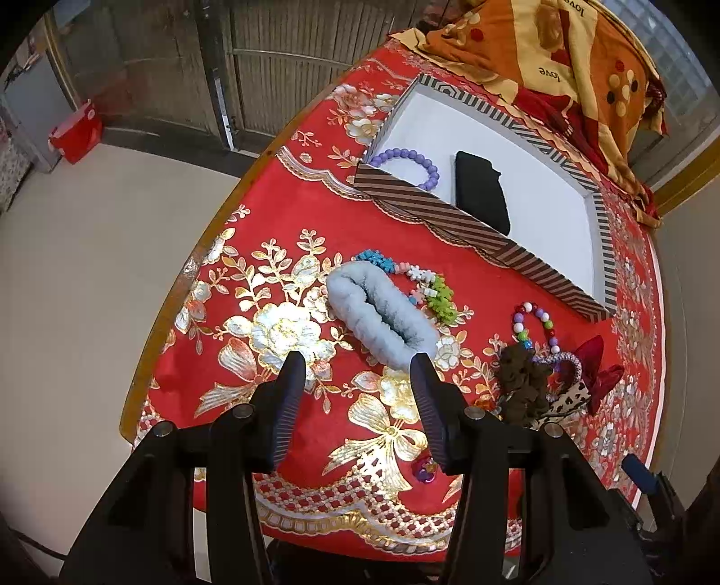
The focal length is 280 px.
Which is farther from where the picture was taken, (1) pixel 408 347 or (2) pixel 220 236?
(2) pixel 220 236

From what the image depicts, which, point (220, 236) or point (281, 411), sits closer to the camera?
point (281, 411)

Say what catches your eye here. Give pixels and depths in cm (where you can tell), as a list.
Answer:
- striped tray [450,216]: 22.0 cm
- fluffy grey scrunchie [383,310]: 16.9 cm
- red box [76,133]
- purple bead bracelet [407,164]

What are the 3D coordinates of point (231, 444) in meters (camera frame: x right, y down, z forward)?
(-0.035, 0.042, 0.063)

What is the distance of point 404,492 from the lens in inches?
6.82

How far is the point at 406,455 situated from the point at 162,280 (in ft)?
3.878

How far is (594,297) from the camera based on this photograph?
0.256 metres

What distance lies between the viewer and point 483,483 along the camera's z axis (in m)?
0.050

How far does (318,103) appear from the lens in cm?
25.6

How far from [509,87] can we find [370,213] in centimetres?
42.9

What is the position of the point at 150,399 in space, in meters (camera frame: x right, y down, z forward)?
(-0.155, 0.080, 0.156)

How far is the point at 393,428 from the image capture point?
0.617 feet

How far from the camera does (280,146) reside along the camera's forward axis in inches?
9.03

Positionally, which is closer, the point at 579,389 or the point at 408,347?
the point at 408,347

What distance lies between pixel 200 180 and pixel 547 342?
143.1 cm

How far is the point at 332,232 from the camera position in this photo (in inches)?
8.88

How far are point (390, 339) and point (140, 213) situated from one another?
1.461 m

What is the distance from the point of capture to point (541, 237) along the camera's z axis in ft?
0.873
